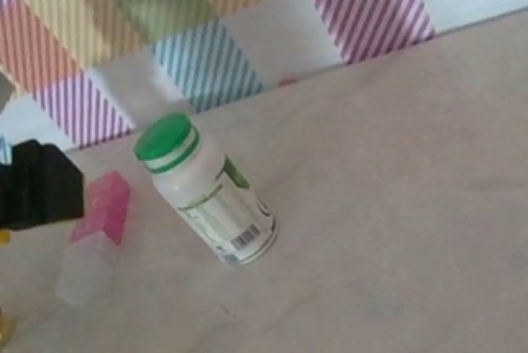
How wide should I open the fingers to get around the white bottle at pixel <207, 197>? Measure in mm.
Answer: 48 mm
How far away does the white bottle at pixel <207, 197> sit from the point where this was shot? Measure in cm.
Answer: 41.2 cm
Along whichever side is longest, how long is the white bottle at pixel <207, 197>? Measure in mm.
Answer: 113 mm
